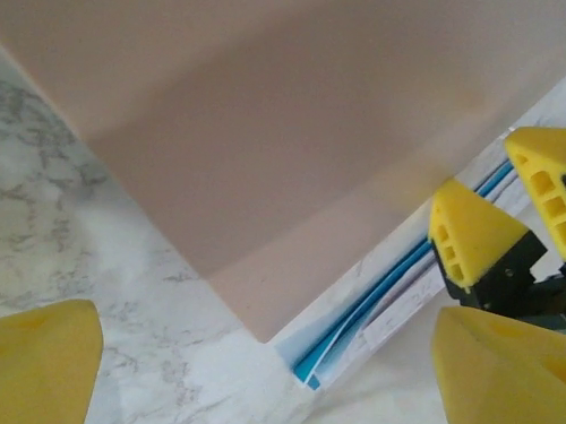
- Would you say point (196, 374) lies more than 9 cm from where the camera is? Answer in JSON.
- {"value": true}
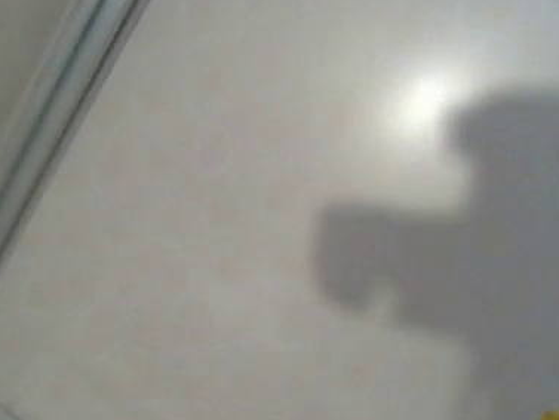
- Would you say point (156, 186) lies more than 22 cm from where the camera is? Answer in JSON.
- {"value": true}
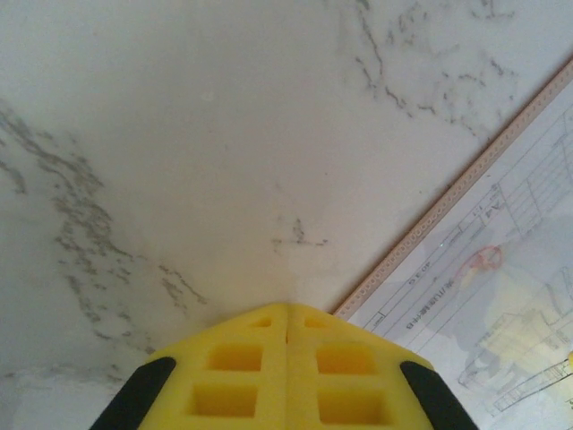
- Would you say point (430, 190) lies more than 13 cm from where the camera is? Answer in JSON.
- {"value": false}
